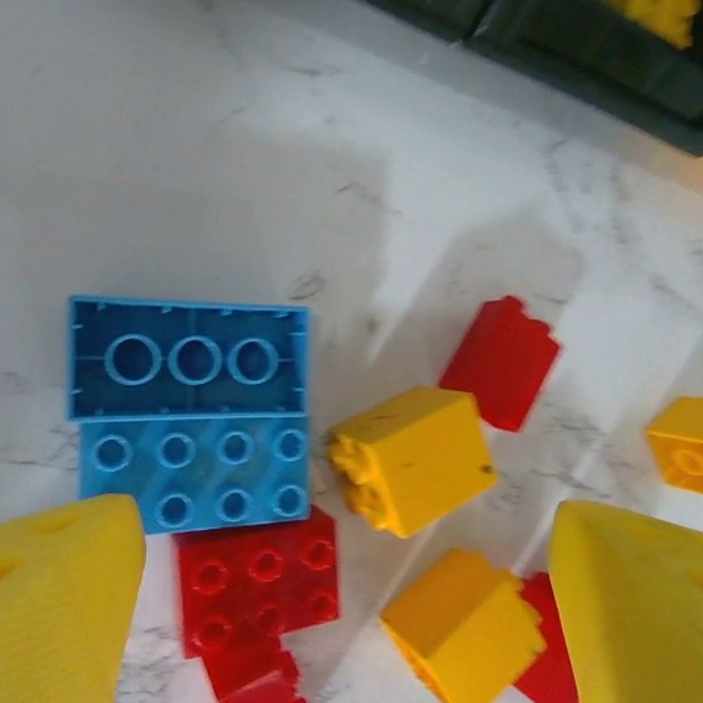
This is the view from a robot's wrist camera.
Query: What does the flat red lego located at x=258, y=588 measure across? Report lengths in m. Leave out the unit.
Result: 0.044
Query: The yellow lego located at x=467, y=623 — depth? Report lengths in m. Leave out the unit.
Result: 0.181
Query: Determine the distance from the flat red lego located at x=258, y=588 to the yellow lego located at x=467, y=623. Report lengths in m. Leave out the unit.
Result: 0.069
